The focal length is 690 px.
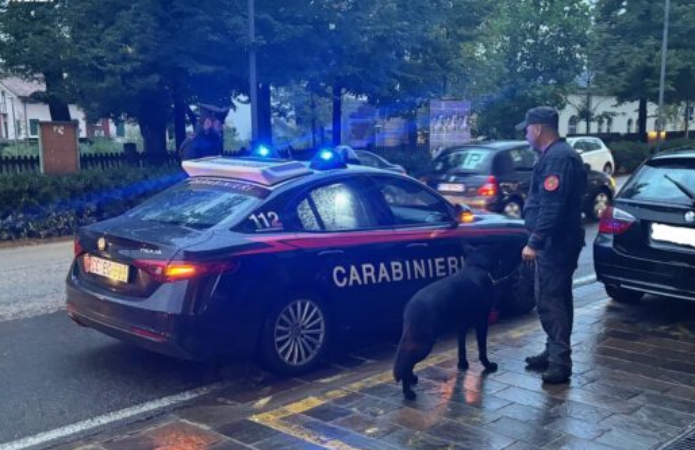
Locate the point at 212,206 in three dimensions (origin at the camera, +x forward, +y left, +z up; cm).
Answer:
(491, 94, 13)

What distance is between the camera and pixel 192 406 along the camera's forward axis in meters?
4.38

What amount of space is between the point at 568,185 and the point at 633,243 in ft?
5.96

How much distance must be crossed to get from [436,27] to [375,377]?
18557mm

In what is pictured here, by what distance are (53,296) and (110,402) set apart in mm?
3379

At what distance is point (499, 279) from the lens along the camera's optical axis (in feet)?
19.8

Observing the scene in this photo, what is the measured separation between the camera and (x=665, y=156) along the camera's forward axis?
6065 mm

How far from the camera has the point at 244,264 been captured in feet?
14.6

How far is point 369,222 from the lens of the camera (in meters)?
5.23

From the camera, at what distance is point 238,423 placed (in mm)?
4017

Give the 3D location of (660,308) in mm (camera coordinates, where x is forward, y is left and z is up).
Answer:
(6473, -2977, -799)

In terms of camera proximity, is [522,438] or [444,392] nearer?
[522,438]

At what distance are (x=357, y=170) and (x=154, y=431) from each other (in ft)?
7.81

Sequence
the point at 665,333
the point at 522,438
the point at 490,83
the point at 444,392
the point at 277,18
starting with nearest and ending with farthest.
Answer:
the point at 522,438 < the point at 444,392 < the point at 665,333 < the point at 277,18 < the point at 490,83

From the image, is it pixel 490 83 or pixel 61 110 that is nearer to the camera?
pixel 61 110

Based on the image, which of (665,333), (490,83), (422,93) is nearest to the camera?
(665,333)

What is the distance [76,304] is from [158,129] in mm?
15803

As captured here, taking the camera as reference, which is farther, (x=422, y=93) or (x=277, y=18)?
(x=422, y=93)

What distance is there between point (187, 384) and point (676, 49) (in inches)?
1107

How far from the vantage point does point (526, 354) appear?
5142mm

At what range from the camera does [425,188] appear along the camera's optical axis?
18.6 ft

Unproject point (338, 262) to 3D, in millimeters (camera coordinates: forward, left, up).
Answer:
(4918, 59, -266)

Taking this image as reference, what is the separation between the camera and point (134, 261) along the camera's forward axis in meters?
4.51
